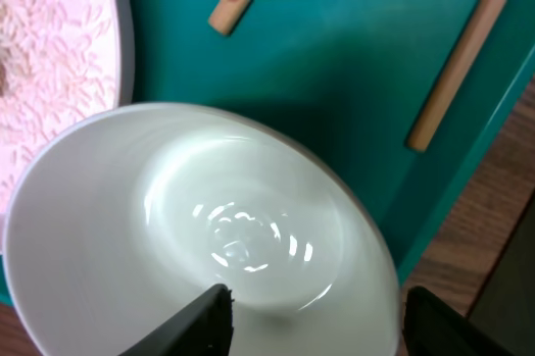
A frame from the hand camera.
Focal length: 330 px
In the left-right direction, how far is the teal tray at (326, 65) from the fingers, in inches?
right: 0.1 inches
what depth is the teal tray at
Answer in inches.
around 4.6 inches
Say whether I should move up or down, in my camera's view, to point at the teal tray.
up
